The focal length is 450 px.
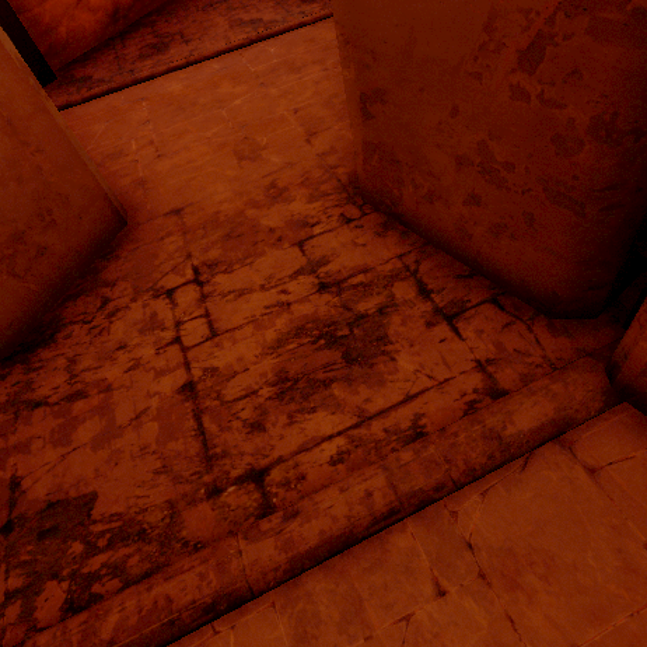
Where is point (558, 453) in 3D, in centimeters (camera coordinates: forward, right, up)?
(250, 132, -72)

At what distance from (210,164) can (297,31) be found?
11.3 ft

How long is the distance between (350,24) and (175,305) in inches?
96.9

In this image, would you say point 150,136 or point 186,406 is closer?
point 186,406

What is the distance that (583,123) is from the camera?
6.49ft

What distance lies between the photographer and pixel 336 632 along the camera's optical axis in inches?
88.5

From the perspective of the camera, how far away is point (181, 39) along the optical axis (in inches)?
294

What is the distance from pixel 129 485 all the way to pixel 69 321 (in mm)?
1707

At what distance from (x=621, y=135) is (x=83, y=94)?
7.32 meters

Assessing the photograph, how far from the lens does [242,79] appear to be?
6.12 meters

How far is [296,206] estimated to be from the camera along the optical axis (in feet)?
13.9

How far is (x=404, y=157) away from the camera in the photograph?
10.5 feet

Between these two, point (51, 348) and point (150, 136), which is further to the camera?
point (150, 136)

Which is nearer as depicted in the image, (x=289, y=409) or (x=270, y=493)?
(x=270, y=493)

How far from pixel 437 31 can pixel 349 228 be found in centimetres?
181

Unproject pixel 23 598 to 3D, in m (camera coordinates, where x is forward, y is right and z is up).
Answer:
(2.65, -1.66, -1.52)

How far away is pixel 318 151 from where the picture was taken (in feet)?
15.5

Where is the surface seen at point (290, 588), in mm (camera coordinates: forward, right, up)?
(2397, -163, -1364)

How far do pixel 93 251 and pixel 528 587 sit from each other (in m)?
4.27

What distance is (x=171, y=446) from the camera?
3.02 metres

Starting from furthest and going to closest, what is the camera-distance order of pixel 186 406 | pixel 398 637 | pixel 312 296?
pixel 312 296 → pixel 186 406 → pixel 398 637

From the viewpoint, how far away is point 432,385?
289 centimetres

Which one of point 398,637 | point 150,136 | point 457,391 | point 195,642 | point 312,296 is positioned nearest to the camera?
point 398,637
